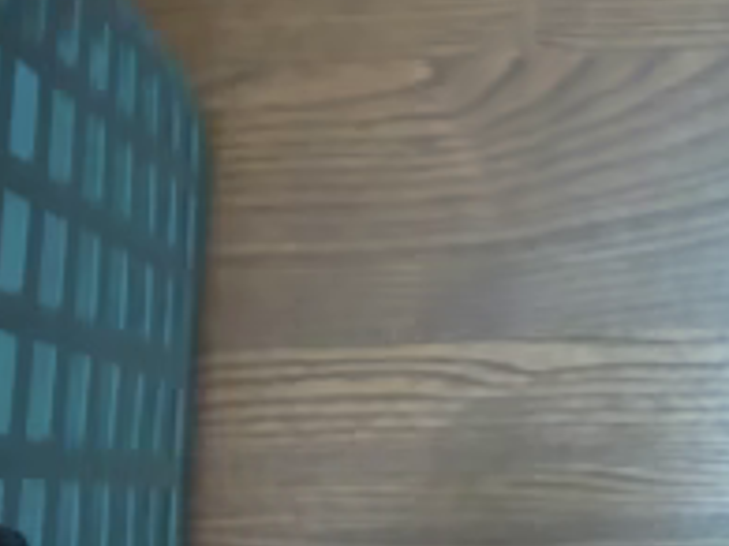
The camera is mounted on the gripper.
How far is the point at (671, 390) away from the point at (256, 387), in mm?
About 169 mm, straight-line.
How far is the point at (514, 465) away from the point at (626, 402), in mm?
About 51 mm, straight-line.
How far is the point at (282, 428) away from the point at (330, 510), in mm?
About 39 mm, straight-line.
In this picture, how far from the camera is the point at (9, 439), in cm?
Looks like 34.9 cm.
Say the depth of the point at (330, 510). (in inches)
Depth: 19.9 in.
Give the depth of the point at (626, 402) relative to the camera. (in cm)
Depth: 48.0 cm.
